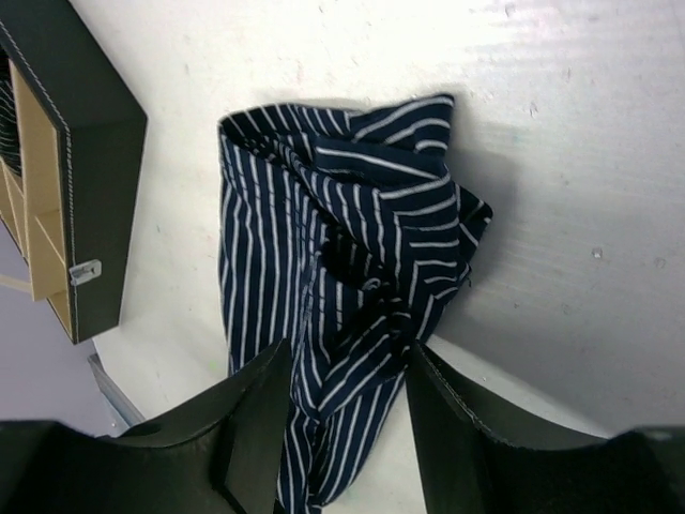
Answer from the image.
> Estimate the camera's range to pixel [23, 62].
roughly 22.6 centimetres
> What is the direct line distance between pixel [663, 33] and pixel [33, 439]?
roughly 11.9 centimetres
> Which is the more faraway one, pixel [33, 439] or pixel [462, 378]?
pixel [462, 378]
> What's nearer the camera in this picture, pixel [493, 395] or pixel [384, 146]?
pixel [493, 395]
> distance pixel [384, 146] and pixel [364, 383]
roughly 9.0 centimetres
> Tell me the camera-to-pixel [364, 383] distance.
roughly 16.3 centimetres
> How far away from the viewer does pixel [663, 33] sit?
roughly 8.4 centimetres
